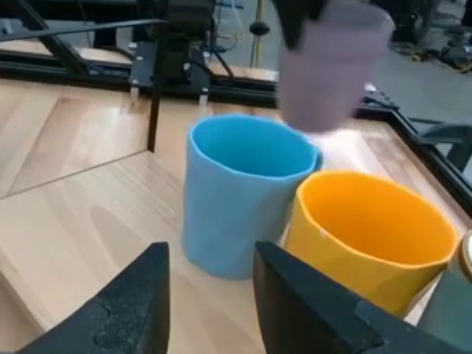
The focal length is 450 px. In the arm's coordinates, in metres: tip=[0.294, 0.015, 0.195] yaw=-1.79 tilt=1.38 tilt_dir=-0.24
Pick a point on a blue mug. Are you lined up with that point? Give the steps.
Blue mug: at (252, 159)
Spot straight below the gripper: below the image
Error right in the image ≈ 0.060 m
Error up in the image ≈ 0.218 m
Image right, in the arm's axes = (cos(yaw), sin(yaw)) = (cos(-1.79), sin(-1.79)) = (-0.217, -0.976)
Image up, in the arm's axes = (-sin(yaw), cos(yaw)) = (0.976, -0.217)
Move = error right · image right + error up · image up = 0.060 · (-0.217, -0.976) + 0.218 · (0.976, -0.217) = (0.200, -0.106) m
Target = tip + move = (0.294, 0.015) + (0.200, -0.106) = (0.494, -0.091) m
Length of the move = √(0.200² + (-0.106)²) = 0.226 m
Lined up (within 0.02 m)? 0.226 ≥ 0.02, so no
